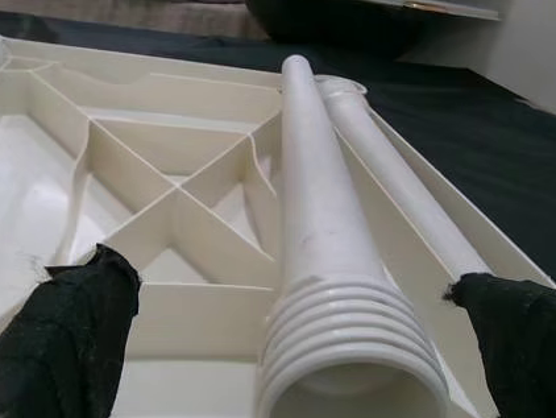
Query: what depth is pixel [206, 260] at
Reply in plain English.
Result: 24.4 cm from the camera.
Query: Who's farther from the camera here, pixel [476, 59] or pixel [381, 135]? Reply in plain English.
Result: Pixel [476, 59] is farther.
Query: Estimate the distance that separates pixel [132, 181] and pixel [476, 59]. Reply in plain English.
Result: 75.7 cm or so.
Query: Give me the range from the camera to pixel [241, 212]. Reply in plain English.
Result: Approximately 30.1 cm.
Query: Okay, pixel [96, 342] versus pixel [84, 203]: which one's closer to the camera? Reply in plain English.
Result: Pixel [96, 342], I think.
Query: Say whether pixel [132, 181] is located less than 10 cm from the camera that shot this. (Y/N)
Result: N
